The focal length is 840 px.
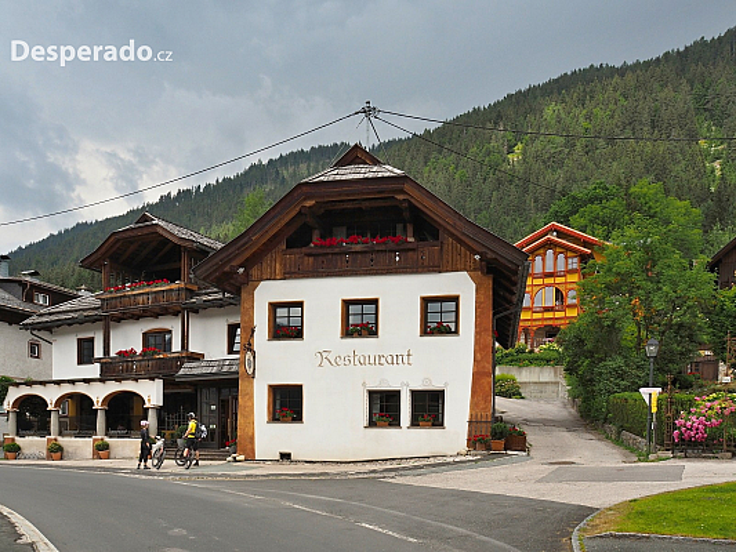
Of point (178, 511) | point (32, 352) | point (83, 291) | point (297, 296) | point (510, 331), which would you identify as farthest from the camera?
point (83, 291)

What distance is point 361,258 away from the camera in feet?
96.1

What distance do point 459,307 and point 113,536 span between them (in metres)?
17.3

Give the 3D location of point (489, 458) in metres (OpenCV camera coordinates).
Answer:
(3.64, 5.49, 25.17)

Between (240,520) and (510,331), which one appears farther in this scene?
(510,331)

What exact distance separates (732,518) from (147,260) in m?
33.7

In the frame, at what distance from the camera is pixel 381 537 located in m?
12.5

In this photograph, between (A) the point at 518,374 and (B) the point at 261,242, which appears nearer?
(B) the point at 261,242

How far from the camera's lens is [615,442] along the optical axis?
32.6 meters

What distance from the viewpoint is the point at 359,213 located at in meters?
30.5

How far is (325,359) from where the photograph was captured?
28980mm

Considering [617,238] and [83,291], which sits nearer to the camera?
[617,238]

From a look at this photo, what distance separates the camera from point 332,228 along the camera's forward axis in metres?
30.9

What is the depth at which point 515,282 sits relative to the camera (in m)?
28.4

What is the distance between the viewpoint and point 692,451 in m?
24.1

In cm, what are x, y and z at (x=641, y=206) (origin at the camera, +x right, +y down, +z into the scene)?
(2544, -649, 7828)

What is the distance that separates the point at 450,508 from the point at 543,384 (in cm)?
4955

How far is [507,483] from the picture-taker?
64.9ft

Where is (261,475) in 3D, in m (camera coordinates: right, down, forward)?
(-3.11, 5.83, 24.41)

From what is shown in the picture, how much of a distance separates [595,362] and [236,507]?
29.5m

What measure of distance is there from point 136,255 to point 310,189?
15374mm

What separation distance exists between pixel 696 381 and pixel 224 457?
1065 inches

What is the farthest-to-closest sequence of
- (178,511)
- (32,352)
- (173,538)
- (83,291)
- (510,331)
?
(83,291)
(32,352)
(510,331)
(178,511)
(173,538)
